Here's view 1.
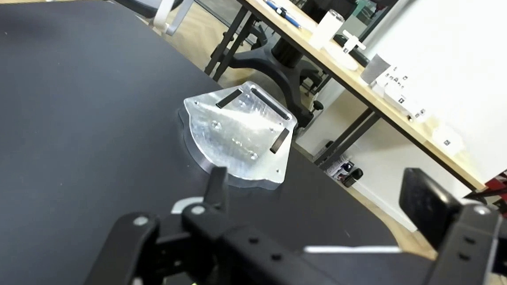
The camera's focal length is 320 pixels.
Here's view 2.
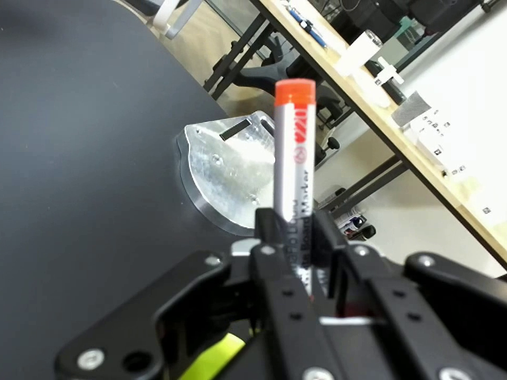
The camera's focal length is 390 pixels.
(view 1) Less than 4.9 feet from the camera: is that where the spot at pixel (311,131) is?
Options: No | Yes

No

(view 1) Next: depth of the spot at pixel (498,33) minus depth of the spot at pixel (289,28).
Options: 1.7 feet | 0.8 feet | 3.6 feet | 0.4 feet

0.8 feet

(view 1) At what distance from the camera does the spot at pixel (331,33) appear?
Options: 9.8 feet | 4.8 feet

4.8 feet

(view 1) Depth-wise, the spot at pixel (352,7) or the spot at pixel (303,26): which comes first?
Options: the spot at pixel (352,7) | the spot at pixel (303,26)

the spot at pixel (303,26)

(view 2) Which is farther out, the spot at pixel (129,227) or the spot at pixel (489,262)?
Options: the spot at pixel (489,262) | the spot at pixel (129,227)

the spot at pixel (489,262)

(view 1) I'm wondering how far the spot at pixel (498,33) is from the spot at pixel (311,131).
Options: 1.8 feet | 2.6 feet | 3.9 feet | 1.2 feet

3.9 feet

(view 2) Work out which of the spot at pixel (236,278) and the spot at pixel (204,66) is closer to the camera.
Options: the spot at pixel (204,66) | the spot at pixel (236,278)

the spot at pixel (236,278)

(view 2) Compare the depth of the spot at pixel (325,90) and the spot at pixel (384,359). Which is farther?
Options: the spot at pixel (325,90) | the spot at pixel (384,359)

the spot at pixel (325,90)

